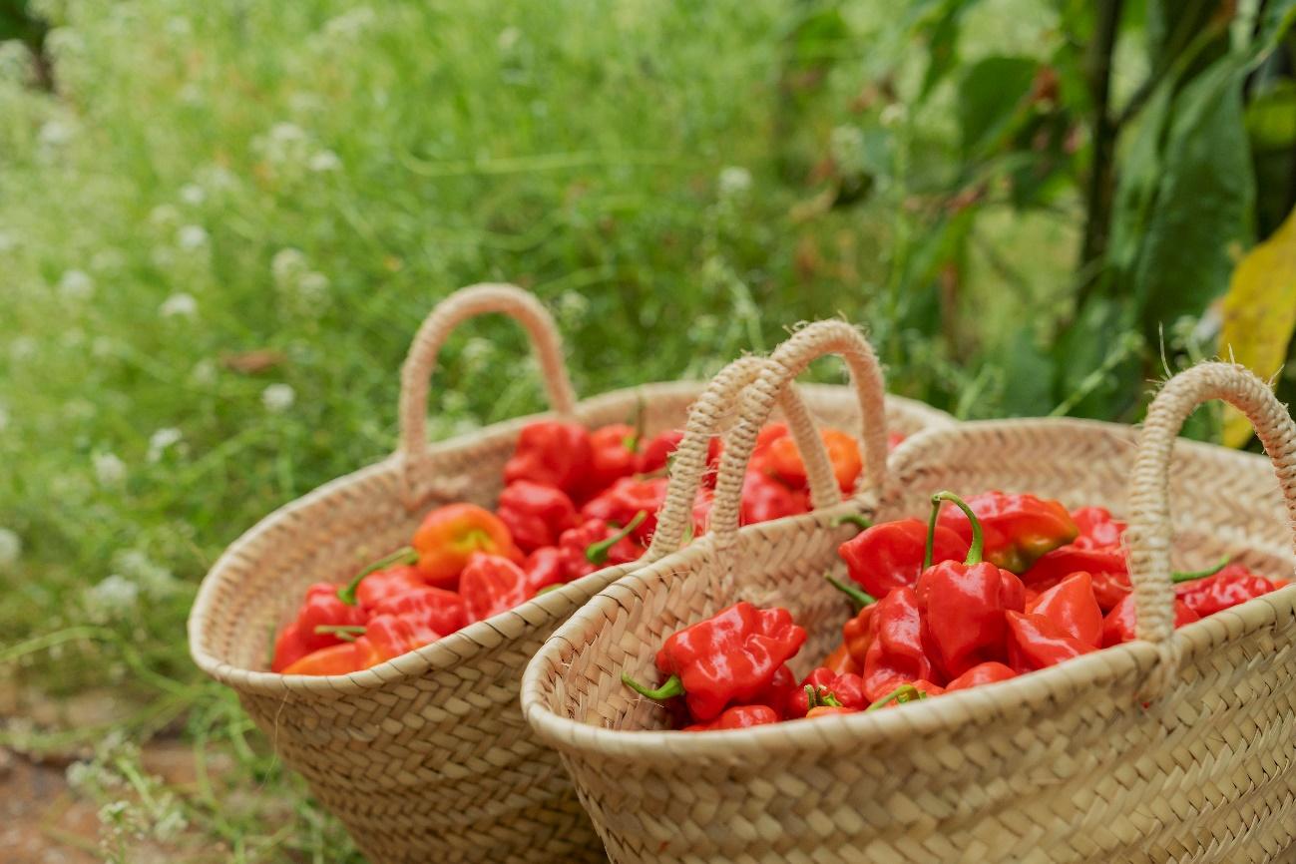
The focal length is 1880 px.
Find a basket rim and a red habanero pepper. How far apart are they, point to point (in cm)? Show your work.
Basket rim: pixel (481, 629), depth ~ 76.5 cm
Red habanero pepper: pixel (966, 603), depth ~ 75.4 cm
Offset in the image plane ~ 19.6 cm
Depth offset = 76.5 - 75.4 = 1.1 cm
Total distance = sqrt(offset in the image plane**2 + depth offset**2) = sqrt(19.6**2 + 1.1**2) = 19.6 cm
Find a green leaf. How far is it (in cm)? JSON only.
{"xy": [1199, 200], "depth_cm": 95.7}
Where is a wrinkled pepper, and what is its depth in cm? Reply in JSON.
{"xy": [724, 658], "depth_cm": 75.8}
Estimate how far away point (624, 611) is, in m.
0.76
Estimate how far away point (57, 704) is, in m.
1.19
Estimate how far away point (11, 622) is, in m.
1.25
